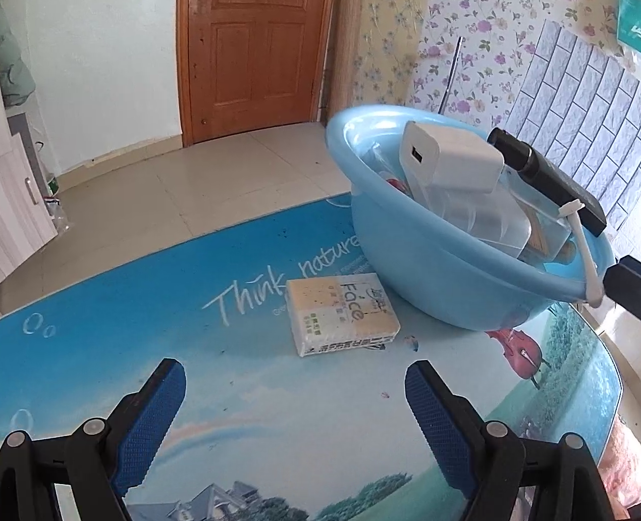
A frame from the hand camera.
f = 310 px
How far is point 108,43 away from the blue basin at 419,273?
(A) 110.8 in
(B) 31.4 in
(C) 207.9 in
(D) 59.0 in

(D)

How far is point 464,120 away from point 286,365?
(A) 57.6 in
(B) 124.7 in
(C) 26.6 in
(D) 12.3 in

(A)

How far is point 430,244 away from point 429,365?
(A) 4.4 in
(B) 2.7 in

(B)

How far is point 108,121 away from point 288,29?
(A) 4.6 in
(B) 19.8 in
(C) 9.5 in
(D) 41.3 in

(D)

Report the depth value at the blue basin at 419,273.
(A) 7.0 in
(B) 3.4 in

(A)

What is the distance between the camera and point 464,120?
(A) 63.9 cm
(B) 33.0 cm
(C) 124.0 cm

(C)

